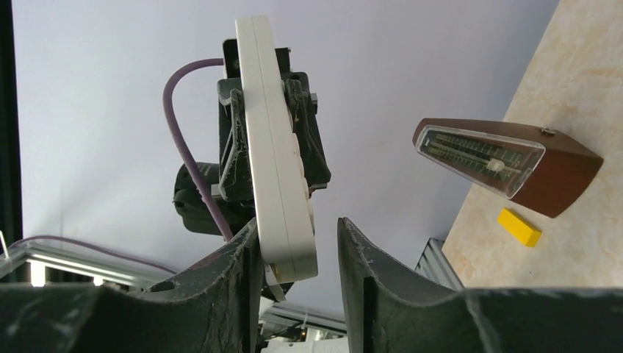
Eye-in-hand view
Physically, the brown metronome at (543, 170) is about 7.5 inches in length.
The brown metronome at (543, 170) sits 14.9 inches from the camera.
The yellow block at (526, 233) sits 17.1 inches from the camera.
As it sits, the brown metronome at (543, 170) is 7.7 inches tall.
